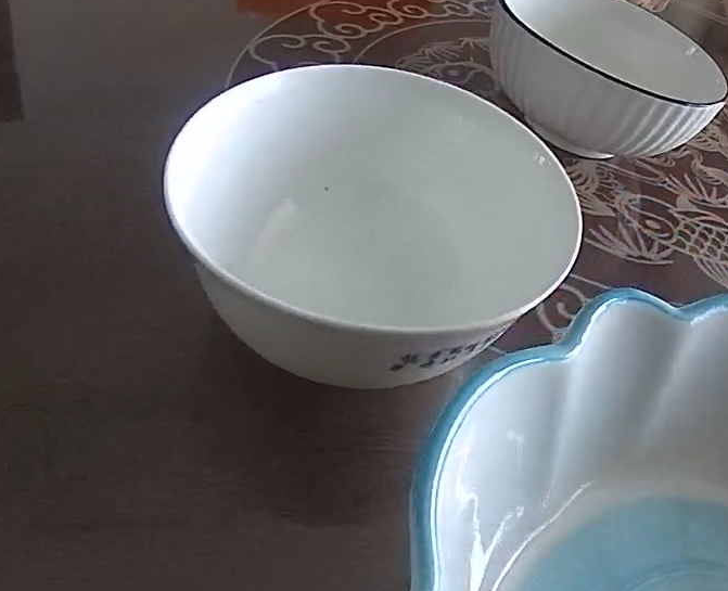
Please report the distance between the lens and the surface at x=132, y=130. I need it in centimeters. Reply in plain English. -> The surface at x=132, y=130 sits 27.3 cm from the camera.
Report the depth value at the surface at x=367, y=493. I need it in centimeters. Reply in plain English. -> The camera is separated from the surface at x=367, y=493 by 17.8 cm.
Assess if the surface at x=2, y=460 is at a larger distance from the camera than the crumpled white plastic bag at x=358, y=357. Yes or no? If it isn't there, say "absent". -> absent
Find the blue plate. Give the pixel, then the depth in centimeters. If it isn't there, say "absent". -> x=692, y=525, 13.7 cm
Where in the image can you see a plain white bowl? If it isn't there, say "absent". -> x=372, y=227
